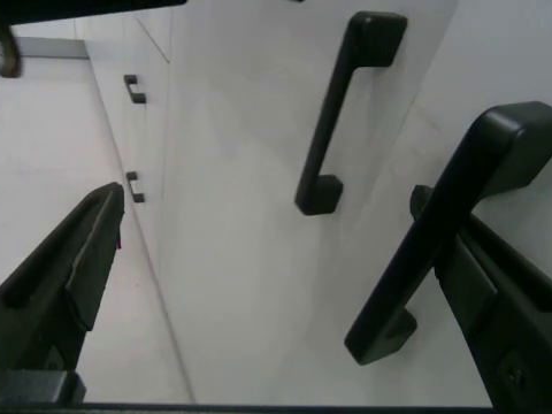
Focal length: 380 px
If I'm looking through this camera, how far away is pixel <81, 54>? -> about 1.722 meters
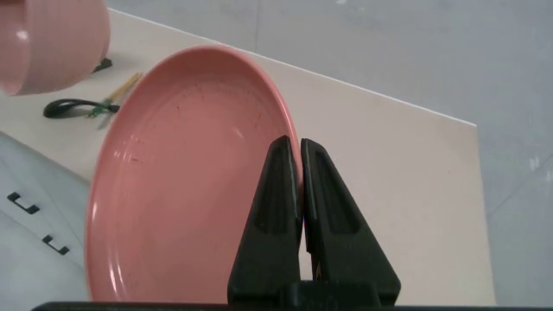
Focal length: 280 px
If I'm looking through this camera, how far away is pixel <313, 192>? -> about 0.094 meters
